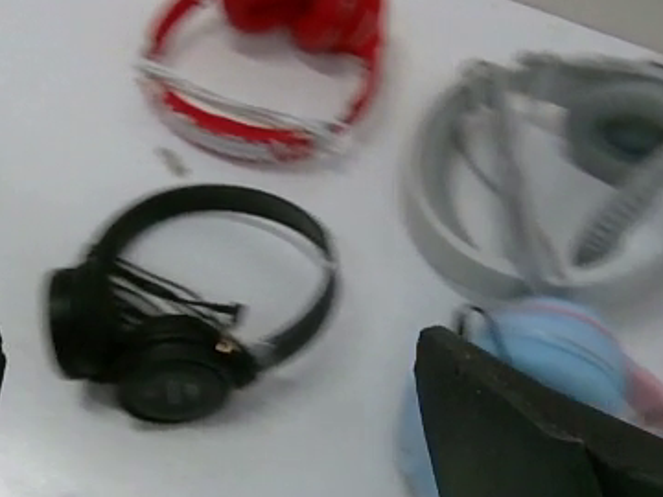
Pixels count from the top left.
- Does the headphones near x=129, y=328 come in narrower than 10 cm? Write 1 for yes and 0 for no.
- 0
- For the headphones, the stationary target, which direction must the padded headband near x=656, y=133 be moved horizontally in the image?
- left
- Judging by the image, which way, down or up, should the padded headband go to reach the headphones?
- down
